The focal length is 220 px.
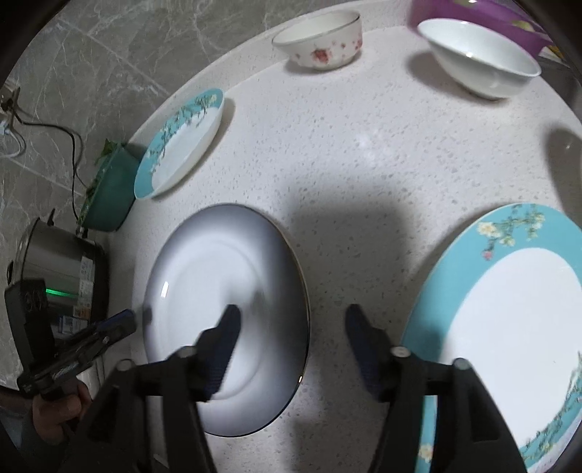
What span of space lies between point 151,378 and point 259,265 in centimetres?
11.2

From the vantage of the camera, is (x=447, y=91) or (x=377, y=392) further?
(x=447, y=91)

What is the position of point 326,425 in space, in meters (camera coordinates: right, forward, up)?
(0.023, 0.112, -0.113)

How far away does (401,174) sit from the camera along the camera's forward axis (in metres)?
0.134

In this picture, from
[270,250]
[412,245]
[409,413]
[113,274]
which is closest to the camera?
[409,413]

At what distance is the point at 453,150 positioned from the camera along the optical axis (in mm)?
117

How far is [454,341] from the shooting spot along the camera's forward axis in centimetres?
9.0

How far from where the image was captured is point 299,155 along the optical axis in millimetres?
179

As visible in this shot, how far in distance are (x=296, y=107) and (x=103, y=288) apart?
427 millimetres

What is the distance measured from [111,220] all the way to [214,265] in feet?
1.038

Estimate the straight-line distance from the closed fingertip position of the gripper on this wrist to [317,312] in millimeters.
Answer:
18

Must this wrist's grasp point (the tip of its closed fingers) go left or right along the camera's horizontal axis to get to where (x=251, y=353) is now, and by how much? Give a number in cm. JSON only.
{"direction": "left", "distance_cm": 3.0}

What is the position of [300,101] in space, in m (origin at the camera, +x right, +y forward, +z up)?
(0.010, 0.203, 0.165)

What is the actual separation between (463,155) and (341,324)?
0.486ft

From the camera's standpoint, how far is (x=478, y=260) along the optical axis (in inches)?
3.53

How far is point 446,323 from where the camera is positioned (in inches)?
3.67

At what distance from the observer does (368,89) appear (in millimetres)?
166

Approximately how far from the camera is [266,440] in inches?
4.92

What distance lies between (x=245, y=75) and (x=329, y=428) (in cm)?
45.1

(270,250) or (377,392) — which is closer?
(377,392)

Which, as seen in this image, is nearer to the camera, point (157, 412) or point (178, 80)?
point (157, 412)

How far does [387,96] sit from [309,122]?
81 mm

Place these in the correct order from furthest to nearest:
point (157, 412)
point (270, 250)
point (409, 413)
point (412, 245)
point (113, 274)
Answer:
1. point (113, 274)
2. point (157, 412)
3. point (270, 250)
4. point (412, 245)
5. point (409, 413)

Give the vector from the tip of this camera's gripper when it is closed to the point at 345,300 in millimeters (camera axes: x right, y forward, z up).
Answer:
(32, 2, 7)

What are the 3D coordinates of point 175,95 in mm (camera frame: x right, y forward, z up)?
(-206, 284, 279)

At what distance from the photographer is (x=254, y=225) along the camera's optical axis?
0.169 m

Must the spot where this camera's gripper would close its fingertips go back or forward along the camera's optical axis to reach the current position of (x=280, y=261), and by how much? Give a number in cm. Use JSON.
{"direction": "forward", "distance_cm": 2.2}
